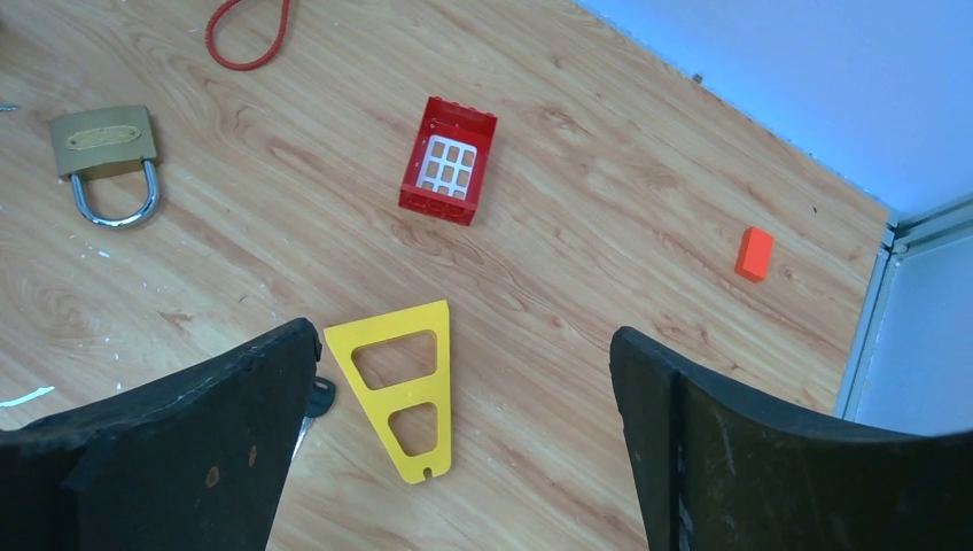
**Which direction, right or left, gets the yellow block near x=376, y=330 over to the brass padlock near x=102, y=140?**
left

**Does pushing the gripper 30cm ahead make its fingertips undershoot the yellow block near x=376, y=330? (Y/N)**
N

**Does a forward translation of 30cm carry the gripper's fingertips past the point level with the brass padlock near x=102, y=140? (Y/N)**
Y

